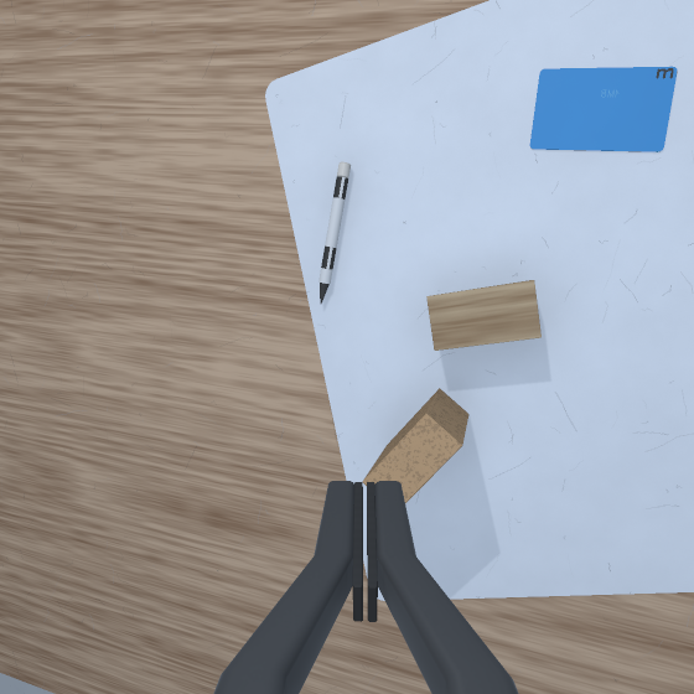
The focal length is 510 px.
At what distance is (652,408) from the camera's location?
36.5 centimetres

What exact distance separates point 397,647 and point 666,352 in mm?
327

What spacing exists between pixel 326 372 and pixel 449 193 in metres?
0.173

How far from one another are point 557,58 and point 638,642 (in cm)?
43.4

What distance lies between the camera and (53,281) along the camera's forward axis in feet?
1.641

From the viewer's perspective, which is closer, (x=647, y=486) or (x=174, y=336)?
(x=647, y=486)

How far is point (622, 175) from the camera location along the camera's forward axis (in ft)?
1.157

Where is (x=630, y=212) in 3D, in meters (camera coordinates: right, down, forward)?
(0.197, -0.093, 0.354)

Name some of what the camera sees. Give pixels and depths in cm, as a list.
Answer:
- pen (333, 227): 40.4 cm
- box (421, 445): 33.0 cm
- card (602, 108): 35.0 cm
- block (485, 316): 36.1 cm

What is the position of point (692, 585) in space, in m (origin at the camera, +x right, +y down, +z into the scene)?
(0.252, 0.174, 0.372)

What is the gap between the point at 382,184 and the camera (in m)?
0.399

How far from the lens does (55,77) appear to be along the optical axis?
471 mm

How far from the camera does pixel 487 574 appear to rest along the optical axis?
1.357 ft

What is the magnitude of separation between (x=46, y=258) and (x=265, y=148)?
0.827 feet

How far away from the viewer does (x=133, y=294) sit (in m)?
0.476

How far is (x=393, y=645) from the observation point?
0.446 m

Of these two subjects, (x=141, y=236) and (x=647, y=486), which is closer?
(x=647, y=486)
